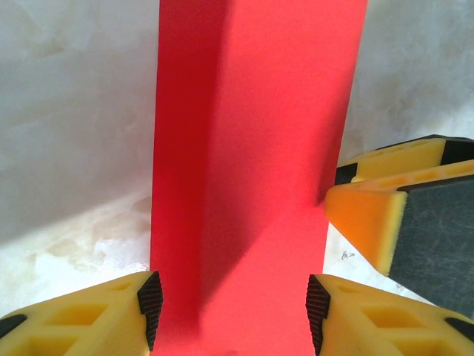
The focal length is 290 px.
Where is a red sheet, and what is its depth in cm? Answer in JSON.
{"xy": [255, 74], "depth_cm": 11.0}
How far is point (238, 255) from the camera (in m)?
0.123
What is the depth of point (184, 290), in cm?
12.2
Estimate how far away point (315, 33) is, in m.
0.117
